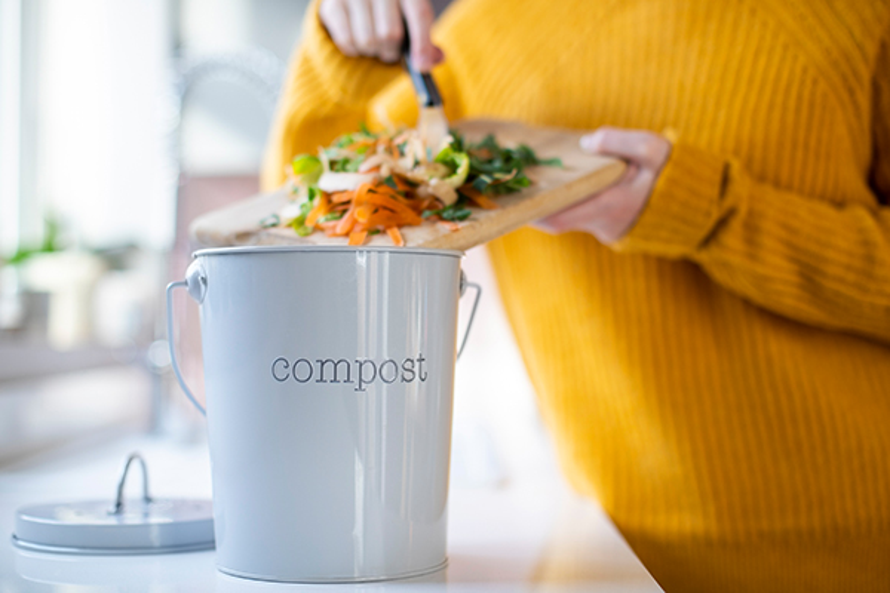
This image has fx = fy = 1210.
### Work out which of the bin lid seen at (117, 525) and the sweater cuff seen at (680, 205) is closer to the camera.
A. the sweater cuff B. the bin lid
B

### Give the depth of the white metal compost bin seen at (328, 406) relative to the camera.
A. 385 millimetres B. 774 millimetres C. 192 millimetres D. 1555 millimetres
B

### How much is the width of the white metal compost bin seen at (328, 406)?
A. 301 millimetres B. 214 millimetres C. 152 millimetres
B

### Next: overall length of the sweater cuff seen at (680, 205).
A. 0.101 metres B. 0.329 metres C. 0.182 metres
A

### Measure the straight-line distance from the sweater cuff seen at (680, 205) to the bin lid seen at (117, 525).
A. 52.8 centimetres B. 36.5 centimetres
A

